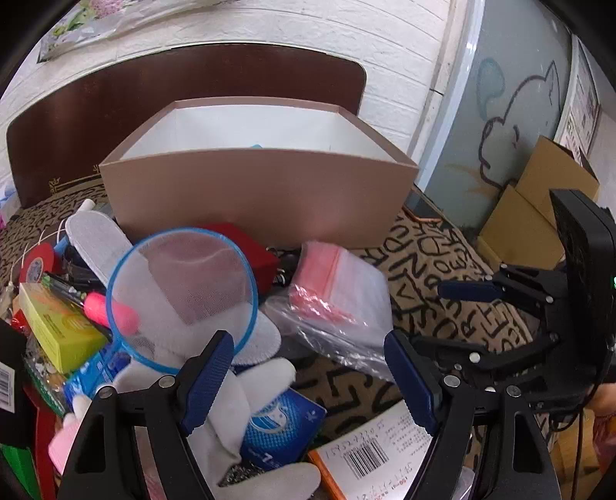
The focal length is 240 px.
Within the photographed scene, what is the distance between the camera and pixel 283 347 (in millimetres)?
171

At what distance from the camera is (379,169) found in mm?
196

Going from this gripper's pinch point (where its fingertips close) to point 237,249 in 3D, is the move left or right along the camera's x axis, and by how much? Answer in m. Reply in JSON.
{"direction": "left", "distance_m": 0.048}

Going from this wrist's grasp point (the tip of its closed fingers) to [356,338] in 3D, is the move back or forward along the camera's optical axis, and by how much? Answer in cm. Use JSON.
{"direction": "forward", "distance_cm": 3.6}

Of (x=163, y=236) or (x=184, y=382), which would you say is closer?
(x=184, y=382)

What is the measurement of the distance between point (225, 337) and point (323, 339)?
0.083 meters

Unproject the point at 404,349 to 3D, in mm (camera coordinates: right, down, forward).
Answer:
(40, 32, 91)

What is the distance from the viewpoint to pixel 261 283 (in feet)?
0.597

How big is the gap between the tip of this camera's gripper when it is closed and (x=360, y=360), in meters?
0.063

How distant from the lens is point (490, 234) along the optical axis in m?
0.791

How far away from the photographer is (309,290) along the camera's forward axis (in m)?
0.170

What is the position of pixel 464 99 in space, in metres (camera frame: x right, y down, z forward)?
(0.411, -0.459, 0.408)

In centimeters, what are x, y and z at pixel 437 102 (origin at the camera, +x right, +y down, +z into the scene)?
(31.4, -42.0, 41.7)

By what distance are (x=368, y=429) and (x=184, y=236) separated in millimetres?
174

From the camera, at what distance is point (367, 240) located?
268mm

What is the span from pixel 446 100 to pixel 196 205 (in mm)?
609

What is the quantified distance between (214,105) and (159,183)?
9.73 inches

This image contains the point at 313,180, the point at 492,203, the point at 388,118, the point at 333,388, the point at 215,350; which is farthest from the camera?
the point at 492,203

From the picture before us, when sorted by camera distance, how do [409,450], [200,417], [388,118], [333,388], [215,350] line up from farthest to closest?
[388,118], [333,388], [409,450], [215,350], [200,417]

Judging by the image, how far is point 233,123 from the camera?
1.092 ft

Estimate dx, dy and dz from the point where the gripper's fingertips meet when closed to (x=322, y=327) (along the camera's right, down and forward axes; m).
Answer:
(0.009, 0.004, 0.035)

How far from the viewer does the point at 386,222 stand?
0.821ft

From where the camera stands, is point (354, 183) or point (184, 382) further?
point (354, 183)

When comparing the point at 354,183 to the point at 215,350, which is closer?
the point at 215,350

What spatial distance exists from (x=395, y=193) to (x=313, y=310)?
145 mm

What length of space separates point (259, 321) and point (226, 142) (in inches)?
13.50

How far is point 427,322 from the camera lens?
219 mm
